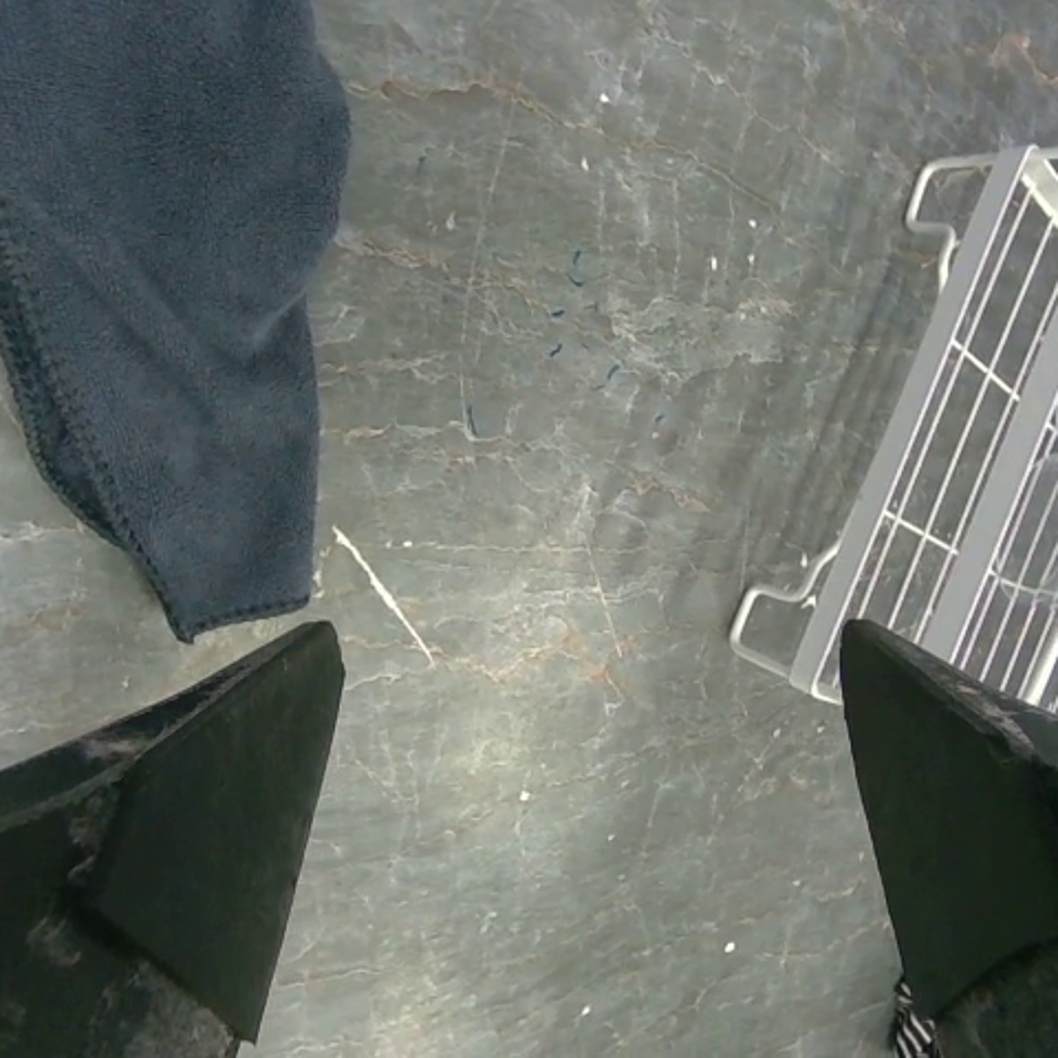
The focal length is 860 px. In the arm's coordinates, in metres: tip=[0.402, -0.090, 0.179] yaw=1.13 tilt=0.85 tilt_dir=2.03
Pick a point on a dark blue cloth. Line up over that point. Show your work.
Dark blue cloth: pixel (142, 153)
Going straight down, the gripper lands at: (308, 490)
Error right in the picture ≈ -0.040 m
Error up in the picture ≈ 0.094 m
Picture right, in the arm's axes = (cos(yaw), sin(yaw)) = (cos(1.13), sin(1.13)) = (0.427, 0.904)
Picture up, in the arm's axes = (-sin(yaw), cos(yaw)) = (-0.904, 0.427)
Move = error right * picture right + error up * picture up = -0.040 * (0.427, 0.904) + 0.094 * (-0.904, 0.427) = (-0.102, 0.004) m
New position = tip + move = (0.402, -0.090) + (-0.102, 0.004) = (0.300, -0.086) m
Distance to move = sqrt((-0.102)^2 + 0.004^2) = 0.102 m
Lined up before the move (within 0.02 m)? 0.102 >= 0.02, so no
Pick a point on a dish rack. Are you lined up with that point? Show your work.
Dish rack: pixel (1039, 386)
Going straight down, the gripper lands at: (308, 490)
Error right in the picture ≈ 0.252 m
Error up in the picture ≈ 0.025 m
Picture right, in the arm's axes = (cos(yaw), sin(yaw)) = (cos(1.13), sin(1.13)) = (0.427, 0.904)
Picture up, in the arm's axes = (-sin(yaw), cos(yaw)) = (-0.904, 0.427)
Move = error right * picture right + error up * picture up = 0.252 * (0.427, 0.904) + 0.025 * (-0.904, 0.427) = (0.085, 0.238) m
New position = tip + move = (0.402, -0.090) + (0.085, 0.238) = (0.487, 0.148) m
Distance to move = sqrt(0.085^2 + 0.238^2) = 0.253 m
Lined up (within 0.02 m)? 0.253 >= 0.02, so no
